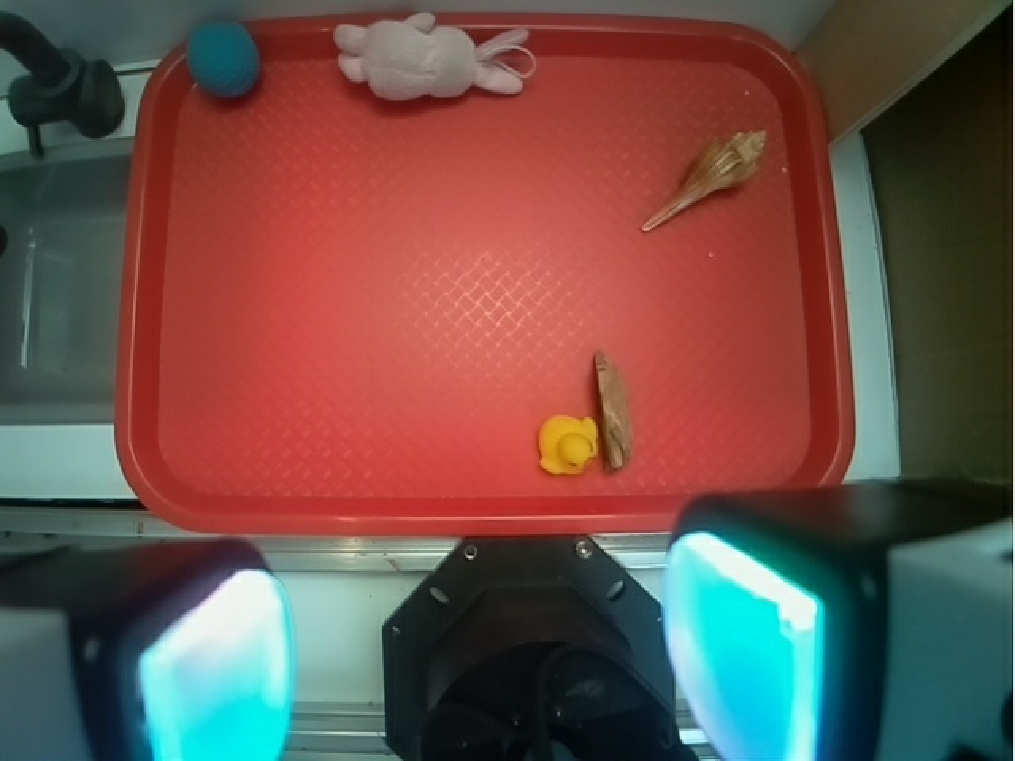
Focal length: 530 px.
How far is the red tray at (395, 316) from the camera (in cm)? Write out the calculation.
True size ≈ 41.7 cm
Opposite edges: (122, 275), (841, 275)
Apparent size = 841 − 122 = 719 px
Distance = focal length × true size / apparent size = 530 × 41.7 / 719 = 30.7 cm
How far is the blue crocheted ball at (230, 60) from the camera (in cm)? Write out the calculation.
True size ≈ 3.9 cm
Opposite edges: (187, 60), (259, 60)
Apparent size = 259 − 187 = 72 px
Distance = focal length × true size / apparent size = 530 × 3.9 / 72 = 28.7 cm
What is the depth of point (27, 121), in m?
0.28
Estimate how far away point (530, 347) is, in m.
0.30
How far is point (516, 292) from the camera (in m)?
0.30
